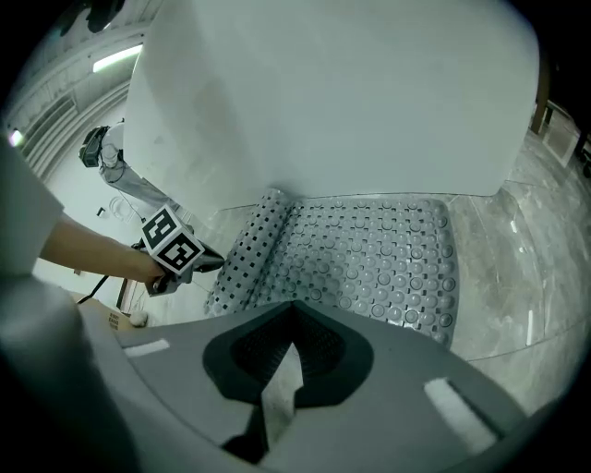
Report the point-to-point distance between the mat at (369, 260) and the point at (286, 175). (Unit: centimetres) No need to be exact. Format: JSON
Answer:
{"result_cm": 27}
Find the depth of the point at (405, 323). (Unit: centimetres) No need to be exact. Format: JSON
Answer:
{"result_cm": 16}
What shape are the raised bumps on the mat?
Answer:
They are round.
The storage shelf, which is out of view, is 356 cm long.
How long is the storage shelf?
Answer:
356 cm
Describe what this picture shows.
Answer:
A wide-angle gripper camera view shows a grey bumpy mat, partly rolled up at its left side, on a shiny floor by a white panel, with a person's arm and a marker-covered gripper on the left.
